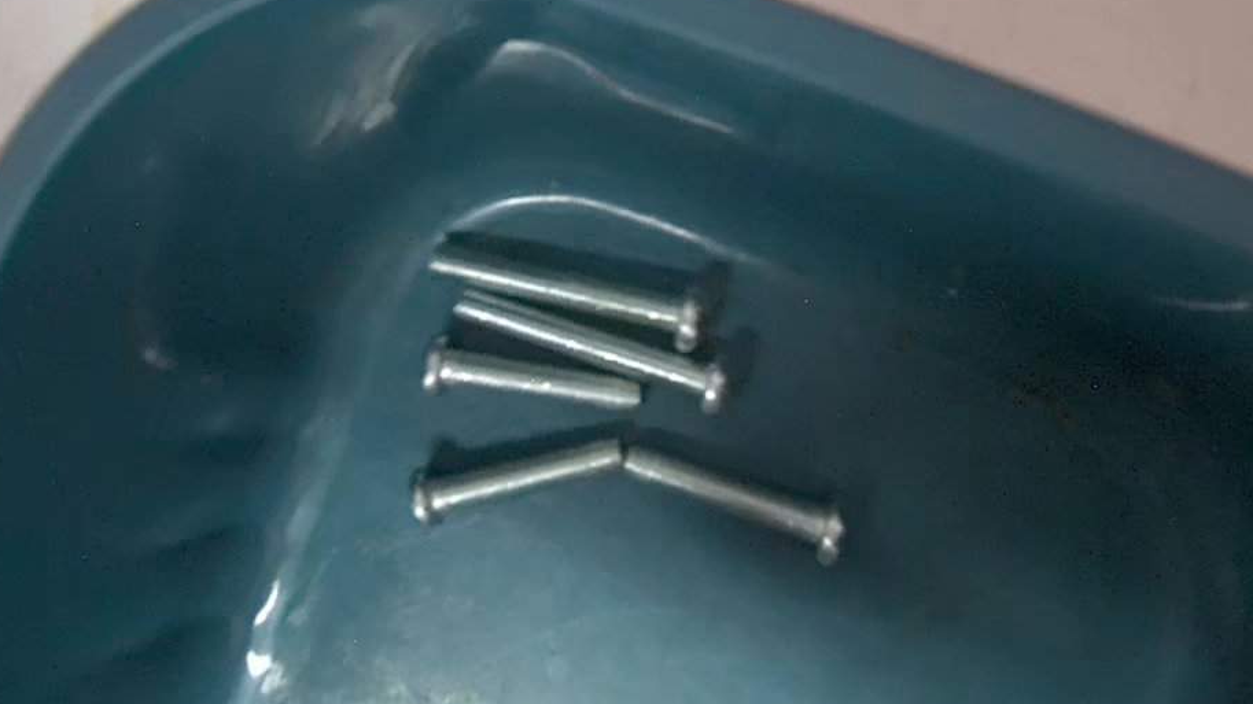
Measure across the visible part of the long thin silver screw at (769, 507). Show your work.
Physical size: about 3.3 cm
Edges: (636, 446), (841, 540)
Apparent size = sqrt((841 - 636)^2 + (540 - 446)^2) = 226 px
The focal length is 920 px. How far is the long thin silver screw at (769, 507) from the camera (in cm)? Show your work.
Distance from the camera = focal length * physical size / apparent size = 920 * 3.3 / 226 = 13.4 cm
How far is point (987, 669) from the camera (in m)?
0.136
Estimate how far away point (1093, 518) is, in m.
0.133
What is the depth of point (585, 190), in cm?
14.3
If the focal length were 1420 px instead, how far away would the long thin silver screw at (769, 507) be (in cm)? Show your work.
Distance from the camera = focal length * physical size / apparent size = 1420 * 3.3 / 226 = 20.7 cm
